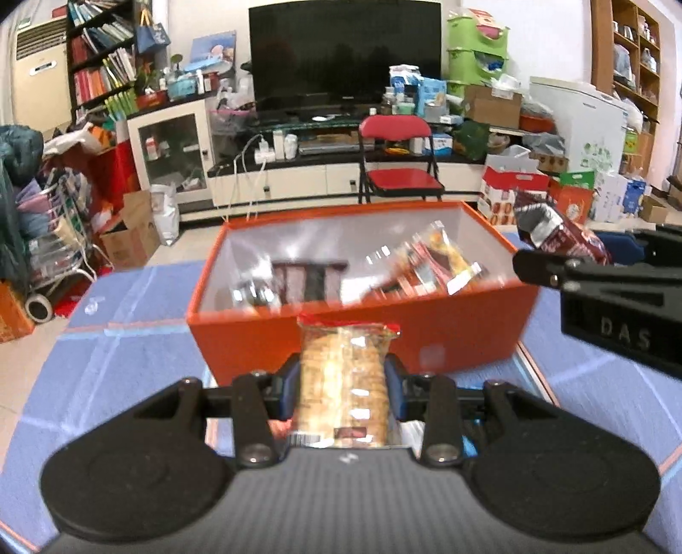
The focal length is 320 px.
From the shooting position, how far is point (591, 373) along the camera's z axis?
0.868 feet

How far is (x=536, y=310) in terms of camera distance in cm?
35.3

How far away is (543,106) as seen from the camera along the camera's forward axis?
4.382 feet

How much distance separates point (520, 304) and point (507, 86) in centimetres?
168.5

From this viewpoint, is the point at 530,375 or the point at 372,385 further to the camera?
the point at 530,375

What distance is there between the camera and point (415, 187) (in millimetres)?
1131

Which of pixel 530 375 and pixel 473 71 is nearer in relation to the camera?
pixel 530 375

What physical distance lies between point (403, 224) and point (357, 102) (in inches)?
57.42

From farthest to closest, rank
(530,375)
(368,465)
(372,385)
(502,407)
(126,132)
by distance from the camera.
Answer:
(126,132), (530,375), (372,385), (502,407), (368,465)

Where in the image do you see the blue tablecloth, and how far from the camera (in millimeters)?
[128,340], 324 millimeters

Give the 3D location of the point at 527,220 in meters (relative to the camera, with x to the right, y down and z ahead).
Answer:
(0.092, -0.033, 0.147)

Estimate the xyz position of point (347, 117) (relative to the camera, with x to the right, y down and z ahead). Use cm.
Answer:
(-2.2, -80.9, 141.2)

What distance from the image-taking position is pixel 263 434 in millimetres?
67

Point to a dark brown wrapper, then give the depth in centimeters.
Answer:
(308, 278), 26.8 centimeters

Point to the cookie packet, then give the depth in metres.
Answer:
[558, 235], 0.136 metres

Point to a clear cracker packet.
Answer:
(345, 383)

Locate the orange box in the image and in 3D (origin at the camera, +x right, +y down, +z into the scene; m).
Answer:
(426, 340), at (0.059, 0.045, 0.244)

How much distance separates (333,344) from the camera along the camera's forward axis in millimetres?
139

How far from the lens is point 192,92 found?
1217 mm

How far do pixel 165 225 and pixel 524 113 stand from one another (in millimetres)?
2001

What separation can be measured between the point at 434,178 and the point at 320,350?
126.3cm

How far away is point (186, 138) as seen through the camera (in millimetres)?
1374
